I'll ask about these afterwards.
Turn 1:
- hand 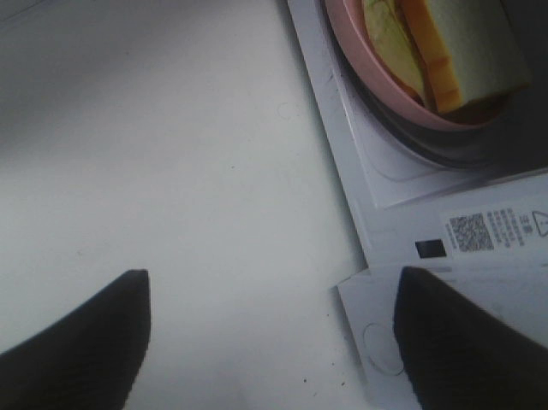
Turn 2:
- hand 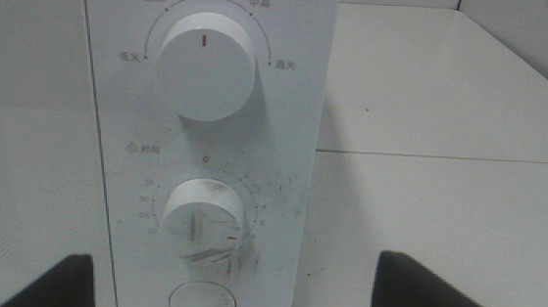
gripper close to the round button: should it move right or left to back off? Right.
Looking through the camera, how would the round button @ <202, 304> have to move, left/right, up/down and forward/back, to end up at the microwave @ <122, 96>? 29 mm to the left, 103 mm up and 60 mm back.
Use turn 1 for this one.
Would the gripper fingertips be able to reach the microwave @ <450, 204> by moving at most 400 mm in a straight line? Yep.
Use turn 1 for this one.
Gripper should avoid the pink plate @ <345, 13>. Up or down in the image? Down.
